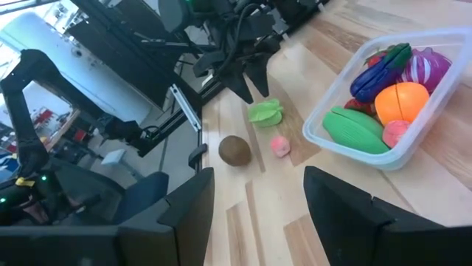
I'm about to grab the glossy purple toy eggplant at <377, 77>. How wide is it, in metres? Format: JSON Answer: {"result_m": 0.031}
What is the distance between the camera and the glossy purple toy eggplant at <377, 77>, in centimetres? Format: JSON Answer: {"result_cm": 26.7}
